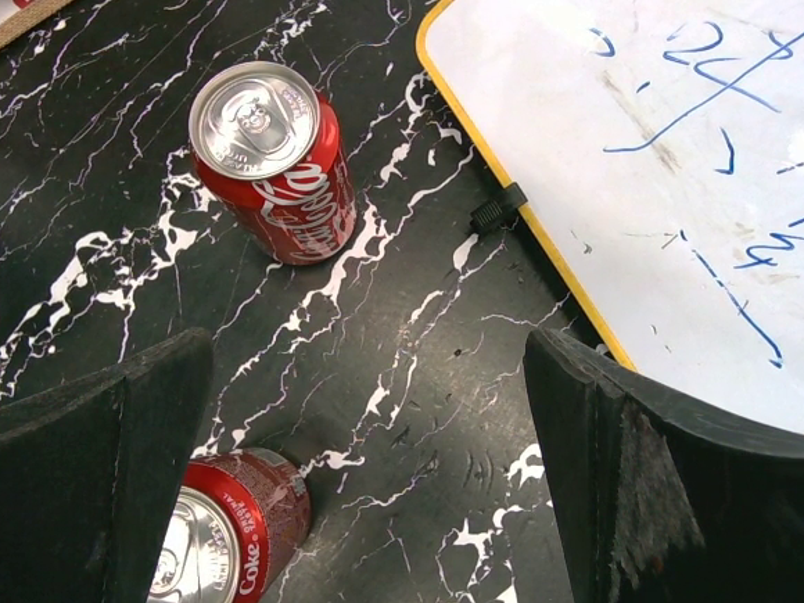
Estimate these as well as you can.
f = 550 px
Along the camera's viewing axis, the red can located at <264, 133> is 8.7 inches out.
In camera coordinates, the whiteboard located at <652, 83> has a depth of 10.5 inches.
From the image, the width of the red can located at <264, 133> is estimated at 2.4 inches.
